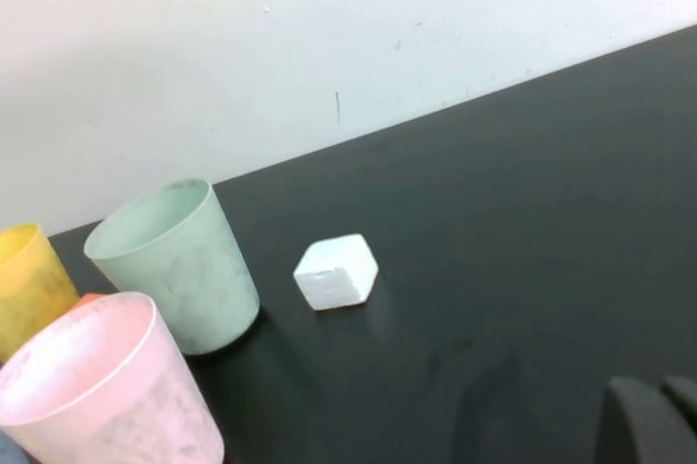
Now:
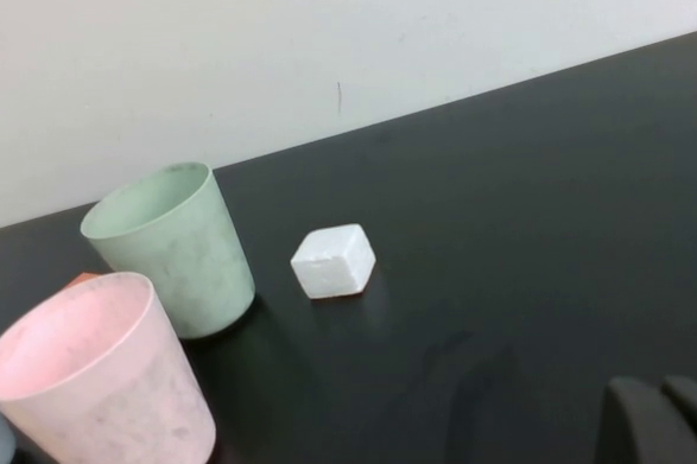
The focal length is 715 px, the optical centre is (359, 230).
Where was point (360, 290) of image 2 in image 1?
[363, 300]
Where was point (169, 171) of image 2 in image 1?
[170, 188]
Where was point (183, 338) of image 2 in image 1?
[189, 355]
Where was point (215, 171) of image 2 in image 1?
[216, 186]
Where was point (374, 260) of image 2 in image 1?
[377, 269]
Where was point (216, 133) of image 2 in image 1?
[217, 147]
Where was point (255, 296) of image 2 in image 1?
[260, 309]
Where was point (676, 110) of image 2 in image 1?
[673, 107]
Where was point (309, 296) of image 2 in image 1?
[313, 307]
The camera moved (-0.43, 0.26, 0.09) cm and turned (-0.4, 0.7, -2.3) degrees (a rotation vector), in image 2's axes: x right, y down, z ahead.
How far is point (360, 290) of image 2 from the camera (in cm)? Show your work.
Match in image 1: (363, 300)
Lens distortion: small
Without the rotation = (363, 300) rotated by (0.4, -0.7, 2.3) degrees = (352, 295)
Parallax in x = 352 − 360 = -8 px, too small to triangulate
Depth by eye ≈ 38.8 cm
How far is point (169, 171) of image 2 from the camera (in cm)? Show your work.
Match in image 1: (170, 188)
Lens distortion: small
Without the rotation = (170, 188) rotated by (0.4, -0.7, 2.3) degrees = (162, 175)
Parallax in x = 162 − 169 = -7 px, too small to triangulate
Depth by eye ≈ 43.8 cm
